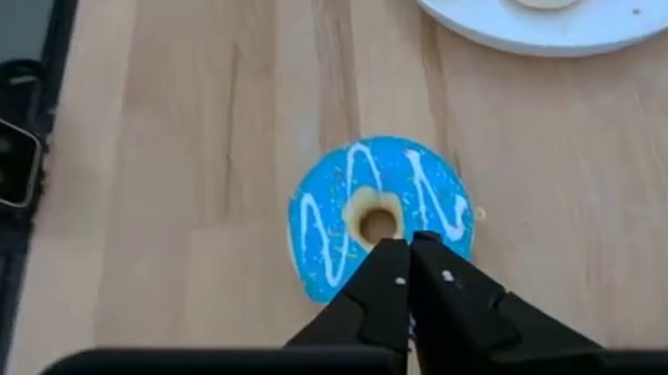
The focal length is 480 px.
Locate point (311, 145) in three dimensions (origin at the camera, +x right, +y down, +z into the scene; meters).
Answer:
(-0.012, -0.023, 0.254)

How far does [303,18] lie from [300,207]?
13.2 centimetres

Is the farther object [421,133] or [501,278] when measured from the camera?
[421,133]

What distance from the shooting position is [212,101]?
27.7 centimetres

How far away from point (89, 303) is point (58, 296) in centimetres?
1.9

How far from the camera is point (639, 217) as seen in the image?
20.7 cm

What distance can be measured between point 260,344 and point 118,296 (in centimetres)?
8.0

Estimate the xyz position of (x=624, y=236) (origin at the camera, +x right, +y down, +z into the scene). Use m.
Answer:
(0.129, 0.022, 0.205)

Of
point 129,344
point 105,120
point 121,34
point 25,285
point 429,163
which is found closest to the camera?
point 429,163

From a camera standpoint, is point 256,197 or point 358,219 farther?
point 256,197

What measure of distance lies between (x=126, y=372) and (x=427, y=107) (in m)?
0.23

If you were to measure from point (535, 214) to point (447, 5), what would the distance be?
0.13 meters

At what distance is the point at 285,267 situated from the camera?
0.765 feet

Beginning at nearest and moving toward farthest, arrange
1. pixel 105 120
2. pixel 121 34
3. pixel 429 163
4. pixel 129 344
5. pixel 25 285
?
pixel 429 163 → pixel 129 344 → pixel 25 285 → pixel 105 120 → pixel 121 34

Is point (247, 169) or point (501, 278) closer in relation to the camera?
point (501, 278)

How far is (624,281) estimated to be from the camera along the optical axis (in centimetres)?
19.9

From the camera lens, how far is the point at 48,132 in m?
0.29

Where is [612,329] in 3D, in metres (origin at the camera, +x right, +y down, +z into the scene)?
(0.116, 0.059, 0.194)

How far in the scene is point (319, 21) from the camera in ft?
0.92

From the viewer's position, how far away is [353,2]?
0.923ft

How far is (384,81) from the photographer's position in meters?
0.26

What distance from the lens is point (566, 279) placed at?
0.20 meters

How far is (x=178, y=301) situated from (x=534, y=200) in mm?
178
